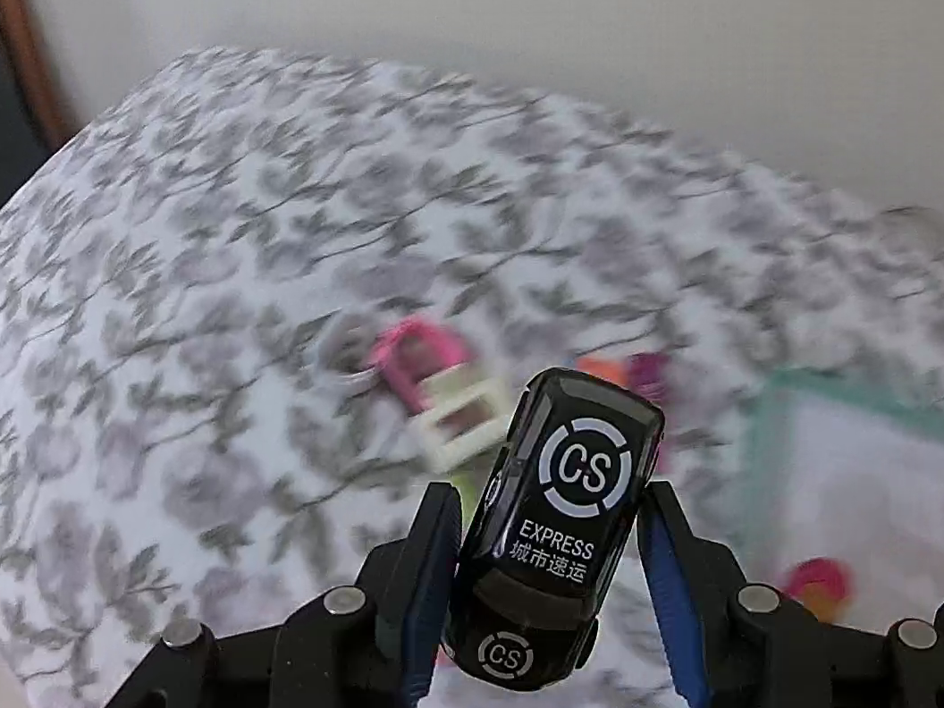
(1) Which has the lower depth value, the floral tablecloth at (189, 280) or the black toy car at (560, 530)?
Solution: black toy car
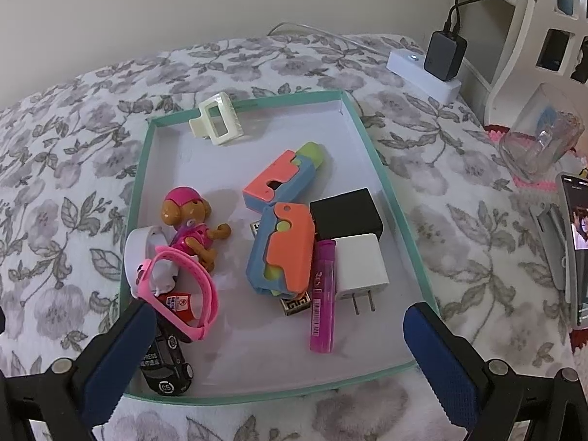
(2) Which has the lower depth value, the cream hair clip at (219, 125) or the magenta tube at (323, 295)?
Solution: magenta tube
